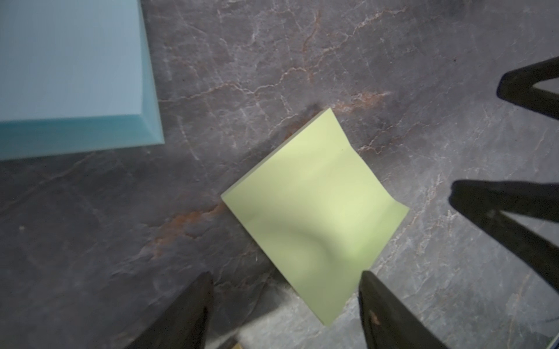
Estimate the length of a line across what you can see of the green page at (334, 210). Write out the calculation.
Physical span ≈ 8.6 cm
Edge pixels: (272, 261), (376, 177)
Apparent span = √((376 - 272)² + (261 - 177)²) = 134 px
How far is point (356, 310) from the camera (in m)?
0.131
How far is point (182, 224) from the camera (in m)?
0.094
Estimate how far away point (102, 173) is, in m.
0.084
